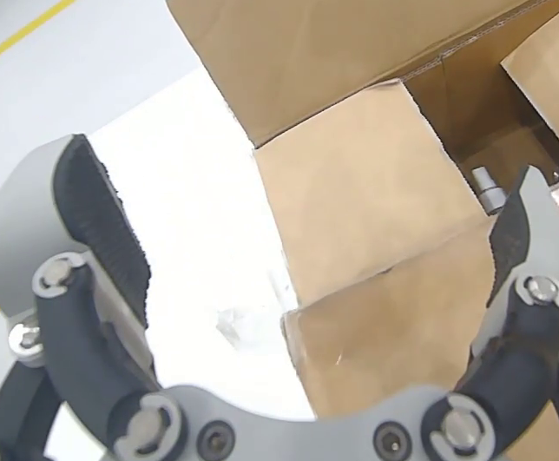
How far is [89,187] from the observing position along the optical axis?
0.108 metres

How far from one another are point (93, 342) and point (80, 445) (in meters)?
0.502

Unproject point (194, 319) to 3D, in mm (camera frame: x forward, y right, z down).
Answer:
(481, -91, 94)

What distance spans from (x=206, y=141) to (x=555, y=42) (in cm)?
41.2

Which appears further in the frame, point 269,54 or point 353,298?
point 269,54

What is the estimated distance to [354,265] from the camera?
0.817 feet

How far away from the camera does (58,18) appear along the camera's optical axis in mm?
1984

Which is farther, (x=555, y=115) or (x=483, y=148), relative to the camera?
(x=483, y=148)

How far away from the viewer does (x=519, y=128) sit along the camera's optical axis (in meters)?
0.375

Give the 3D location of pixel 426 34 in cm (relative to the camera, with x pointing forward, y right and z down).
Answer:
(27.9, 10.9, -14.3)

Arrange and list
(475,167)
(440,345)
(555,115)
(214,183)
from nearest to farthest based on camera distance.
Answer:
(440,345) → (555,115) → (475,167) → (214,183)

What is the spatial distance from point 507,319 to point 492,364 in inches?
0.45

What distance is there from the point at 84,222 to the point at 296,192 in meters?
0.192

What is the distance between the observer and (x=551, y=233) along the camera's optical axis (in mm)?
94

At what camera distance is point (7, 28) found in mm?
2158

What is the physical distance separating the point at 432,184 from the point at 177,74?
1.469m

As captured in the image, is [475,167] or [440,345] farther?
[475,167]

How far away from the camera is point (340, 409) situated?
223 mm

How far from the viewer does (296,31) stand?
0.916 ft

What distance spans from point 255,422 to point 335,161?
0.225 meters

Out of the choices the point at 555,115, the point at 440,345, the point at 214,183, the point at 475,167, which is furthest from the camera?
the point at 214,183

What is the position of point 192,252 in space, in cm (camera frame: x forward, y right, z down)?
(50.6, -10.2, 2.4)

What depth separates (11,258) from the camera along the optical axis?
0.301 feet
